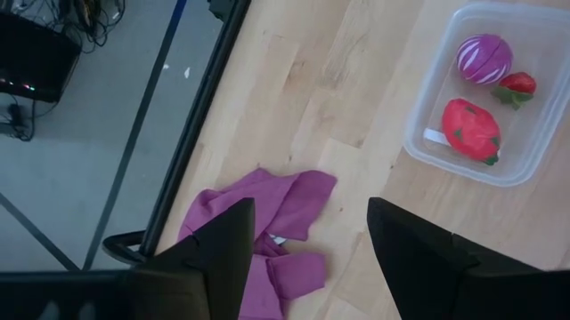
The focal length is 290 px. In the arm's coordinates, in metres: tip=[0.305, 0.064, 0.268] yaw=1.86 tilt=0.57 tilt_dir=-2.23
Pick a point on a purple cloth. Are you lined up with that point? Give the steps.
Purple cloth: at (286, 276)
Spot straight below the gripper: (373, 199)
Offset right in the picture ≈ -0.112 m
Offset up in the picture ≈ -0.100 m
Picture right, in the arm's axes = (cos(yaw), sin(yaw)) = (cos(1.86), sin(1.86)) = (-0.285, 0.958)
Picture up, in the arm's axes = (-sin(yaw), cos(yaw)) = (-0.958, -0.285)
Move = offset right · picture right + offset up · picture up = -0.112 · (-0.285, 0.958) + (-0.100) · (-0.958, -0.285) = (0.128, -0.079) m
Goal = tip + move = (0.305, 0.064) + (0.128, -0.079) = (0.433, -0.015) m
Length of the move = √(0.128² + (-0.079)²) = 0.150 m
Lined up (within 0.02 m)? 0.150 ≥ 0.02, so no
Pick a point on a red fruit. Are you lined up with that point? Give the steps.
Red fruit: at (469, 127)
Spot straight below the gripper: (373, 199)
Offset right in the picture ≈ 0.101 m
Offset up in the picture ≈ 0.074 m
Picture right, in the arm's axes = (cos(yaw), sin(yaw)) = (cos(1.86), sin(1.86)) = (-0.285, 0.958)
Picture up, in the arm's axes = (-sin(yaw), cos(yaw)) = (-0.958, -0.285)
Move = offset right · picture right + offset up · picture up = 0.101 · (-0.285, 0.958) + 0.074 · (-0.958, -0.285) = (-0.100, 0.076) m
Goal = tip + move = (0.305, 0.064) + (-0.100, 0.076) = (0.205, 0.140) m
Length of the move = √((-0.100)² + 0.076²) = 0.126 m
Lined up (within 0.02 m)? 0.126 ≥ 0.02, so no
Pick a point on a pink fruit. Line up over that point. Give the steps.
Pink fruit: at (484, 52)
Spot straight below the gripper: (373, 199)
Offset right in the picture ≈ 0.119 m
Offset up in the picture ≈ 0.151 m
Picture right, in the arm's axes = (cos(yaw), sin(yaw)) = (cos(1.86), sin(1.86)) = (-0.285, 0.958)
Picture up, in the arm's axes = (-sin(yaw), cos(yaw)) = (-0.958, -0.285)
Move = offset right · picture right + offset up · picture up = 0.119 · (-0.285, 0.958) + 0.151 · (-0.958, -0.285) = (-0.179, 0.071) m
Goal = tip + move = (0.305, 0.064) + (-0.179, 0.071) = (0.126, 0.135) m
Length of the move = √((-0.179)² + 0.071²) = 0.193 m
Lined up before the move (within 0.02 m)? 0.193 ≥ 0.02, so no
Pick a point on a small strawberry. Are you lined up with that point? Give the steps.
Small strawberry: at (515, 90)
Spot straight below the gripper: (373, 199)
Offset right in the picture ≈ 0.153 m
Offset up in the picture ≈ 0.116 m
Picture right, in the arm's axes = (cos(yaw), sin(yaw)) = (cos(1.86), sin(1.86)) = (-0.285, 0.958)
Picture up, in the arm's axes = (-sin(yaw), cos(yaw)) = (-0.958, -0.285)
Move = offset right · picture right + offset up · picture up = 0.153 · (-0.285, 0.958) + 0.116 · (-0.958, -0.285) = (-0.155, 0.114) m
Goal = tip + move = (0.305, 0.064) + (-0.155, 0.114) = (0.150, 0.178) m
Length of the move = √((-0.155)² + 0.114²) = 0.192 m
Lined up (within 0.02 m)? 0.192 ≥ 0.02, so no
